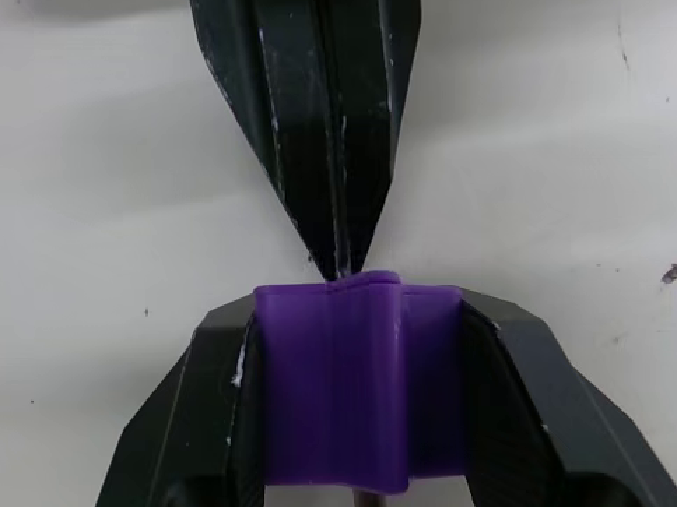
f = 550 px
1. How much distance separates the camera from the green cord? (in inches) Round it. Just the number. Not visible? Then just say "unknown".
unknown
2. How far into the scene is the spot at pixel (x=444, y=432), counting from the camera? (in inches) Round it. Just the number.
3
